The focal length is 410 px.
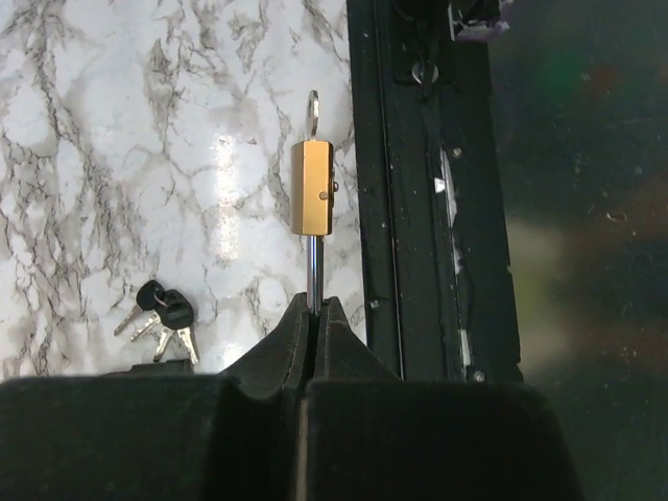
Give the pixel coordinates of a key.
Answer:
[312, 110]

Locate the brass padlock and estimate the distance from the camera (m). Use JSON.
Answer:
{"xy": [311, 188], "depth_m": 0.115}

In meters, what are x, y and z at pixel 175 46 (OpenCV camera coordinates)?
(-0.174, -0.225, 0.437)

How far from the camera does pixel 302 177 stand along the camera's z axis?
0.380 ft

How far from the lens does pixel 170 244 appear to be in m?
0.404

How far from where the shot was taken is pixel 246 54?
1.456 ft

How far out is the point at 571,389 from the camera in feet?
1.388

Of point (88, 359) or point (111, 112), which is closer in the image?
point (88, 359)

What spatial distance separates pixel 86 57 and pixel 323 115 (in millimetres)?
255

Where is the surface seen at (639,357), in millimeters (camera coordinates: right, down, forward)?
(327, 110, 436)

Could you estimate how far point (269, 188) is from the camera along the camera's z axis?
42.4 cm

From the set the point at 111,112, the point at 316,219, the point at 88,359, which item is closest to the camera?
the point at 316,219

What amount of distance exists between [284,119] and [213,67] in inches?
3.77

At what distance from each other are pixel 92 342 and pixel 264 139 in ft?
0.859

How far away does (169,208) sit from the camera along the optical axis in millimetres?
410

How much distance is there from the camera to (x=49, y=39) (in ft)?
1.389

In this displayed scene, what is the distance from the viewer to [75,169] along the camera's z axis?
0.406 metres

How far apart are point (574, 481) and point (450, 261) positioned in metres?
0.415

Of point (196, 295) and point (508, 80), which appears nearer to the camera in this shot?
point (196, 295)
